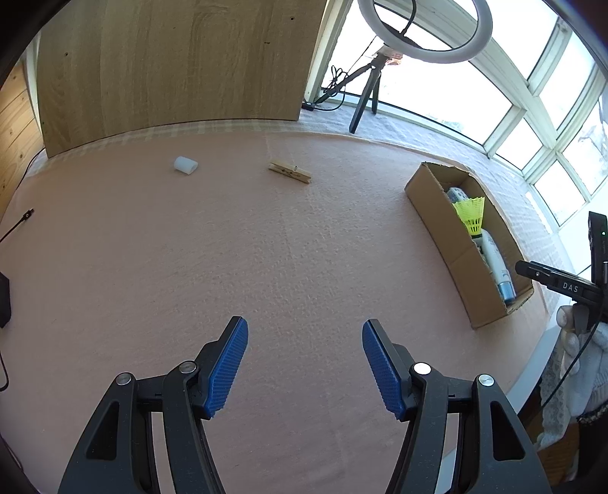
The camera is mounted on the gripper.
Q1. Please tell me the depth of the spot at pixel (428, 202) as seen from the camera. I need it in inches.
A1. 12.2 inches

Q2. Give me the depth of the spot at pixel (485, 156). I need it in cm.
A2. 75.0 centimeters

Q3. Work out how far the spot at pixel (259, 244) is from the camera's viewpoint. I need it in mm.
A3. 241 millimeters

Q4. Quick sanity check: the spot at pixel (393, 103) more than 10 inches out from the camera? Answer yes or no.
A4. Yes

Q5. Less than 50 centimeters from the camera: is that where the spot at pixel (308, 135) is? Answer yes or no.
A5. Yes

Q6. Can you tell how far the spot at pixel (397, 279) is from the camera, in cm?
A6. 26.3 centimeters

